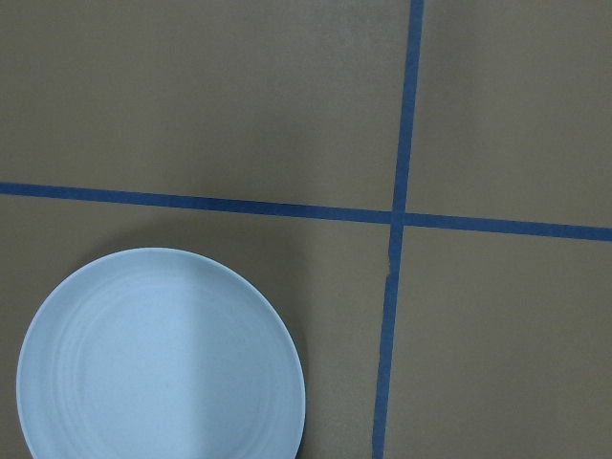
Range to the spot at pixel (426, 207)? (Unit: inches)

Approximately 13 in.

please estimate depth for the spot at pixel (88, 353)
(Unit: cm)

Approximately 36 cm.

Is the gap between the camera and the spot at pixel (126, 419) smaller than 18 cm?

Nope.

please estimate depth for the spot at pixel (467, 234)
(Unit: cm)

Approximately 34 cm.

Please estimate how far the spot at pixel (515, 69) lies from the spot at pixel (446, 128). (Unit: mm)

Approximately 68 mm.

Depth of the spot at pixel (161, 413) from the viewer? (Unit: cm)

Approximately 36 cm.

